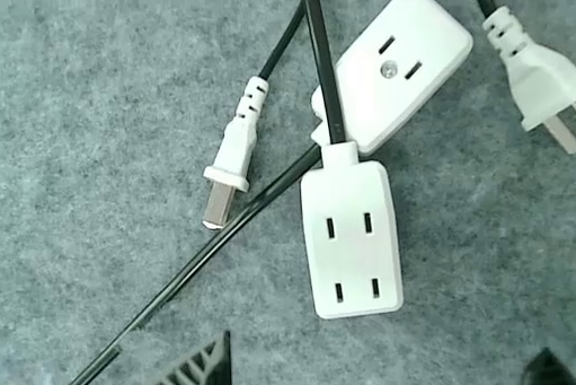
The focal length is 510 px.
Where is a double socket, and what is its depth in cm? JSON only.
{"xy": [351, 239], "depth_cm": 16.3}
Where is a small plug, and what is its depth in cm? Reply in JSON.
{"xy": [230, 181], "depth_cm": 17.4}
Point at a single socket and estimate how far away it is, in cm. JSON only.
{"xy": [396, 68], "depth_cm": 16.5}
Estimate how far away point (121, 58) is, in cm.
19.2
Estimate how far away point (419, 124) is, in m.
0.18
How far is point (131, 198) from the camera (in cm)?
19.3
